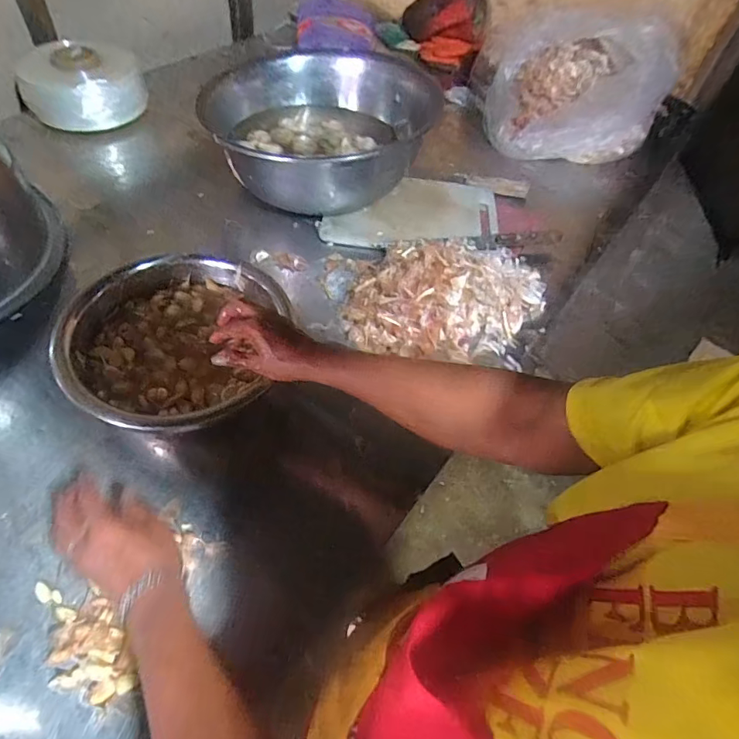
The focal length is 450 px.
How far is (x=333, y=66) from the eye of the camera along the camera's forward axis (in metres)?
1.00

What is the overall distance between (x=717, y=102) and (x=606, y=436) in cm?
141.9

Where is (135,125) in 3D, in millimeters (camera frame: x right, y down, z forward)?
(-533, -552, 1011)

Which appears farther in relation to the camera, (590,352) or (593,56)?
(590,352)

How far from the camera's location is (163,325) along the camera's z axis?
0.62m

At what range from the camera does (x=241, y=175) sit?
808 millimetres

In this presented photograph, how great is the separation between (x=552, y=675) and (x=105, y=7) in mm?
1527

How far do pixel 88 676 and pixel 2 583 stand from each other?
14.6cm

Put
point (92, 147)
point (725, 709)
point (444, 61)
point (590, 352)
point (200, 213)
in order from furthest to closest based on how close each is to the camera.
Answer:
point (590, 352) → point (444, 61) → point (92, 147) → point (200, 213) → point (725, 709)

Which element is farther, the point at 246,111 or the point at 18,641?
the point at 246,111

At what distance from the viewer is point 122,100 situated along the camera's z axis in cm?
98.3

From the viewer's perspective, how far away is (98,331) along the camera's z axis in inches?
22.95

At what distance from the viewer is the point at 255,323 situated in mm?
509

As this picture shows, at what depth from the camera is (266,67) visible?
0.94m

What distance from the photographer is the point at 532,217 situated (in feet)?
3.44

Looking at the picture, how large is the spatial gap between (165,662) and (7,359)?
1.802 feet

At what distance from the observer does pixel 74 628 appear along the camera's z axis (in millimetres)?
435

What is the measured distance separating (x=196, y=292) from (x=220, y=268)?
0.05 metres

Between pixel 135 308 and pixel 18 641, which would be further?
pixel 135 308

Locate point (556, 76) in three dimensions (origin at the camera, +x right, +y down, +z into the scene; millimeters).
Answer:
(431, -681, 1100)

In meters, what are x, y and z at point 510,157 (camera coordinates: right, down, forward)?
(0.326, -0.497, 1.098)

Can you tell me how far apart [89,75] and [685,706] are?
1.25 metres

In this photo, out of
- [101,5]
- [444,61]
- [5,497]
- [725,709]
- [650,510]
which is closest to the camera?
[725,709]
